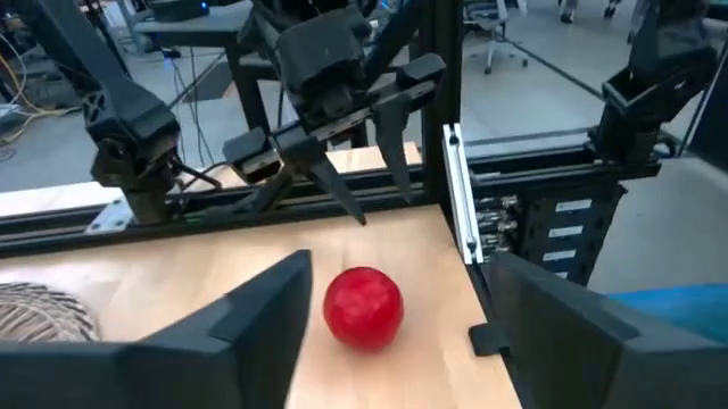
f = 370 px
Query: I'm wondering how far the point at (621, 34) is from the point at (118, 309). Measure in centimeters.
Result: About 452 centimeters
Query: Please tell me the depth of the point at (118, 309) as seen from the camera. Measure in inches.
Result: About 15 inches
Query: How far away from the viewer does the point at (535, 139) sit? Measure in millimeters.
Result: About 2124 millimeters
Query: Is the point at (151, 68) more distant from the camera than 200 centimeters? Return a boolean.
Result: True
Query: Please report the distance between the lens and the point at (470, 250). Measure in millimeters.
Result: About 373 millimeters
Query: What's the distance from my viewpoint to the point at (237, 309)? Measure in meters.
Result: About 0.07 meters
